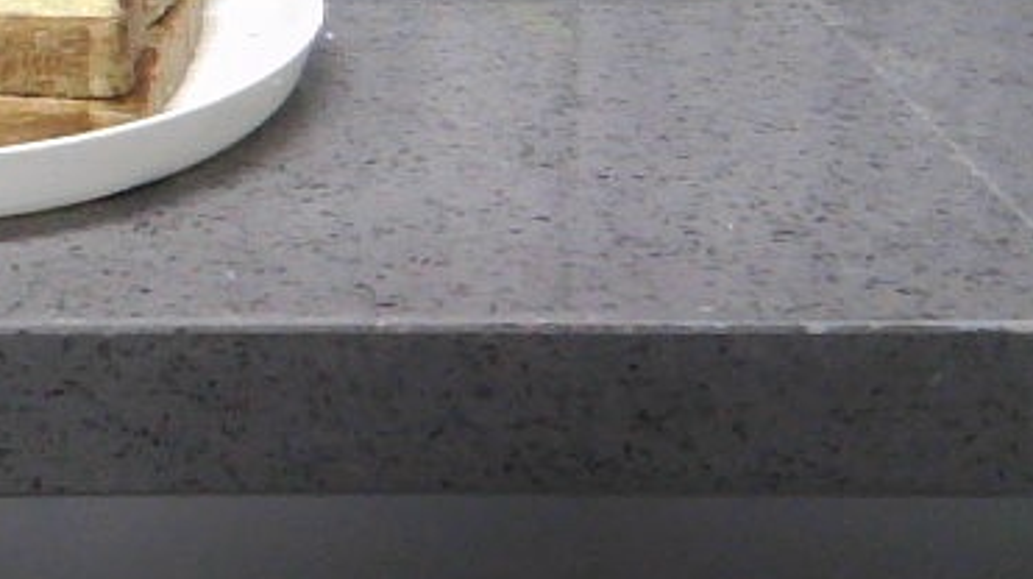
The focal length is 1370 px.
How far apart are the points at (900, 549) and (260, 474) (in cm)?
14.7
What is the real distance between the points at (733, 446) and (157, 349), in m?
0.11
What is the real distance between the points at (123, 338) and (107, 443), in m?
0.02
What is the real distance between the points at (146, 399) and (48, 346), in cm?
2.1
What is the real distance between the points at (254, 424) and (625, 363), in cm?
7.2
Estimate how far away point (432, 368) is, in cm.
26.1
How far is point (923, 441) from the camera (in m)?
0.27
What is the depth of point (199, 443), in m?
0.27
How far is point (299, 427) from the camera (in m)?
0.27
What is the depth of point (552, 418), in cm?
26.6
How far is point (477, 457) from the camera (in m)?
0.27
